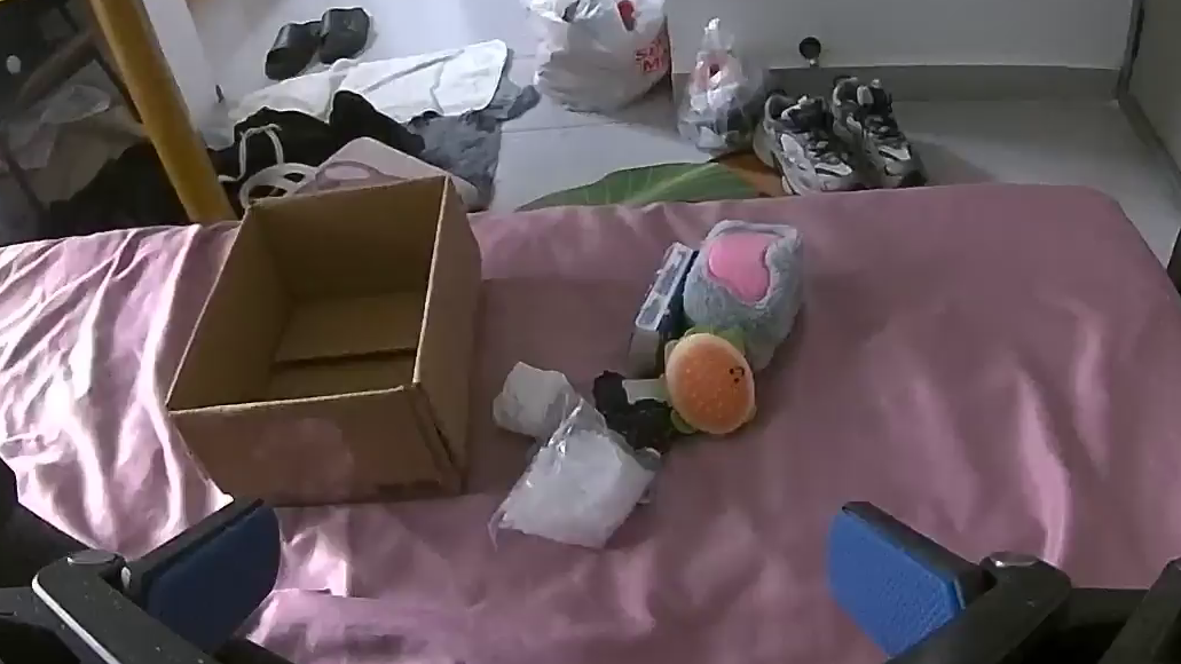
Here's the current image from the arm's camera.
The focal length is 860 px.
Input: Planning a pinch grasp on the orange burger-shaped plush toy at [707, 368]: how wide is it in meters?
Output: Best guess: 0.049 m.
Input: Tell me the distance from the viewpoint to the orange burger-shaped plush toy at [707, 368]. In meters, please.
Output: It's 0.467 m away.
